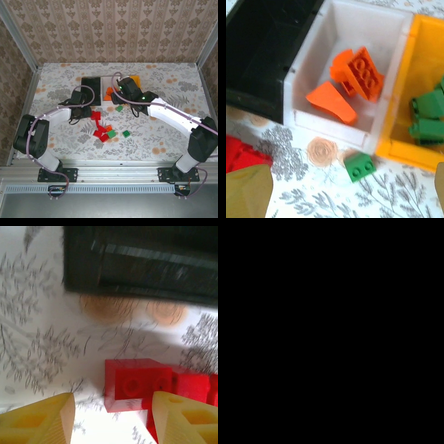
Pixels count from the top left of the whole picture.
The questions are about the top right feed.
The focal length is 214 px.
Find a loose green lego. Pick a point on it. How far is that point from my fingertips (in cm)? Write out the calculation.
Where the fingertips would meet: at (354, 173), depth ≈ 9.3 cm
Loose green lego: at (359, 167), depth ≈ 25.0 cm
Forward = object depth - fingertip depth = 25.0 - 9.3 = 15.7 cm
Right of the fingertips ≈ 0.8 cm
Down from the fingertips ≈ 5.2 cm
Distance = sqrt(forward^2 + right^2 + down^2) = sqrt(15.7^2 + 0.8^2 + 5.2^2) = 16.6 cm
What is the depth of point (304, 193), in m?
0.268
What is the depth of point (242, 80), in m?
0.332
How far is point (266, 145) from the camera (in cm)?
29.4
